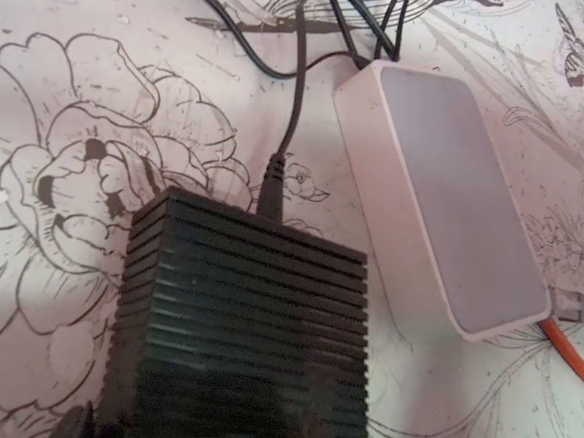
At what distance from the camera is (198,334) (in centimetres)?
9.0

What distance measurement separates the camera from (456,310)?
16.1 centimetres

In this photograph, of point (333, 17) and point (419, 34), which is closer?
point (333, 17)

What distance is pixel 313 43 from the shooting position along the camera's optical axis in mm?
192

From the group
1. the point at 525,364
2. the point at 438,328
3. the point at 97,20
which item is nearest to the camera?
the point at 97,20

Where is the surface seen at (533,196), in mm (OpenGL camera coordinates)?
(130, 13, -275)

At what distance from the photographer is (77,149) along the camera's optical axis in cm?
11.0

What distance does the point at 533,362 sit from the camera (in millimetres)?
224

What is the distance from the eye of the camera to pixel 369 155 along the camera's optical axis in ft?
0.575

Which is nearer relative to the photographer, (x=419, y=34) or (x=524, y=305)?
(x=524, y=305)

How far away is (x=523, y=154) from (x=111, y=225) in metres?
0.254

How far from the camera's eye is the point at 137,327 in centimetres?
8.8

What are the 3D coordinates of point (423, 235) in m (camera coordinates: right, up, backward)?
(0.043, -0.005, -0.162)

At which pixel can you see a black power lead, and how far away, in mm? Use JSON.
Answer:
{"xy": [299, 98], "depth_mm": 174}

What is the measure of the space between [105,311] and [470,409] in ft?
0.490

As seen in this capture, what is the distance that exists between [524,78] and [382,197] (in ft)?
0.670

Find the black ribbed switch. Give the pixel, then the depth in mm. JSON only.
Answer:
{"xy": [238, 285], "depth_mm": 99}

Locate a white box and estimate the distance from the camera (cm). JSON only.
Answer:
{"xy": [449, 202], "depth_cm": 17.8}

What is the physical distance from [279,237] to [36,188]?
0.067 m

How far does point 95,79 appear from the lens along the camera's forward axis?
0.391 feet
